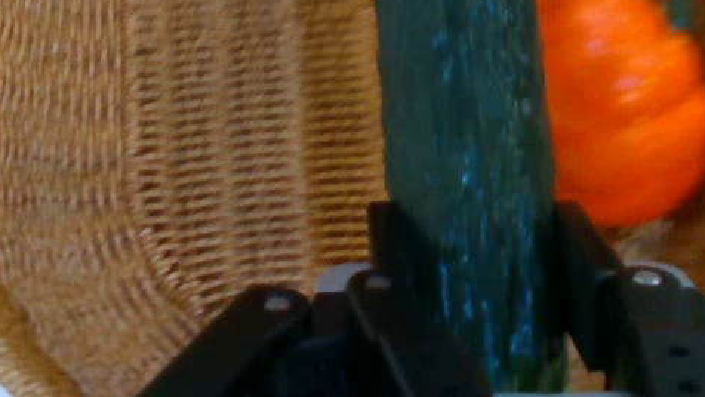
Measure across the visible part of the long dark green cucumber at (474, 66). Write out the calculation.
Real size ≈ 3.2 cm
Endpoints: (381, 72), (541, 62)
Size in pixels = sqrt((541 - 381)^2 + (72 - 62)^2) = 160 px
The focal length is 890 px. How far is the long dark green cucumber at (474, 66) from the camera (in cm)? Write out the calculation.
Depth = focal length * real size / size in pixels = 890 * 3.2 / 160 = 17.8 cm
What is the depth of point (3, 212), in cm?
30.1
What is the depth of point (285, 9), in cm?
35.5
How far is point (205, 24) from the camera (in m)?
0.35
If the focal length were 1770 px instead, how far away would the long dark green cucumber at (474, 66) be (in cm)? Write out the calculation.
Depth = focal length * real size / size in pixels = 1770 * 3.2 / 160 = 35.4 cm
